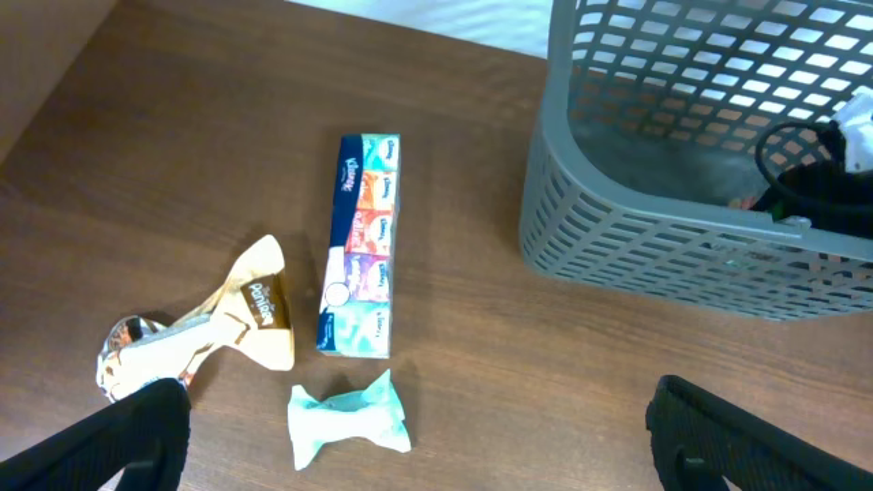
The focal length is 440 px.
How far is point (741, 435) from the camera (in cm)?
6.8
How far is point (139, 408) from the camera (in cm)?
7.8
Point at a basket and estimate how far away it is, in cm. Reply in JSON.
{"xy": [679, 74], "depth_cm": 52.0}
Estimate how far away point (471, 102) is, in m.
0.651
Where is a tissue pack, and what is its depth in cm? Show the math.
Location: (356, 293)
Edges: (330, 243), (392, 247)
Size in the image = sqrt((392 - 330)**2 + (247 - 243)**2) = 62 px
True size ~ 6.9 cm
Distance = focal length * true size / size in the image = 440 * 6.9 / 62 = 49.0 cm
